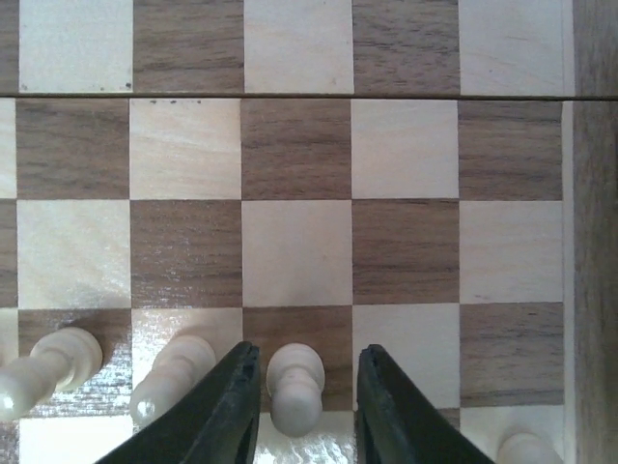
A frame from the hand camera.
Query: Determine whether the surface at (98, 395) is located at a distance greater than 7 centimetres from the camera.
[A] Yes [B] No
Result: A
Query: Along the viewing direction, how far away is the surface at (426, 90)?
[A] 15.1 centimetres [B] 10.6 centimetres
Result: B
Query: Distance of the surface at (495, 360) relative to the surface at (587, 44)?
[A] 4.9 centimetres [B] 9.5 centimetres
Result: B
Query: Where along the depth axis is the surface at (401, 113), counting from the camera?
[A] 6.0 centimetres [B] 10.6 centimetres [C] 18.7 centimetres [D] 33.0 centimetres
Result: B
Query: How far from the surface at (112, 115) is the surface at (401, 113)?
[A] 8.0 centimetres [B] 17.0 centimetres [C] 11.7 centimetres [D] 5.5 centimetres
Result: A
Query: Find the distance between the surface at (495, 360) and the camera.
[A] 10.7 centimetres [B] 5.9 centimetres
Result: A
